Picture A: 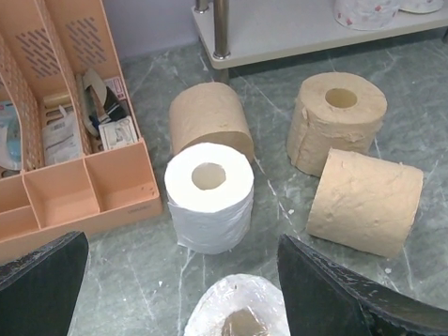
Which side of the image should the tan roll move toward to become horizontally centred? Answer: Left
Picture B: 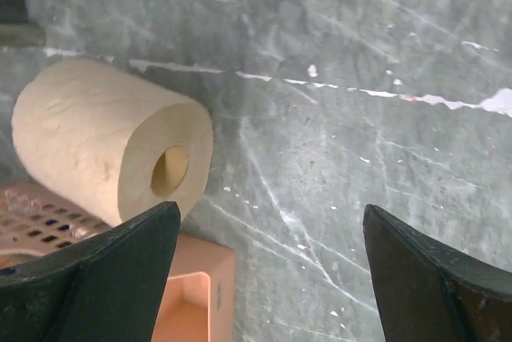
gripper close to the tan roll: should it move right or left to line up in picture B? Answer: Left
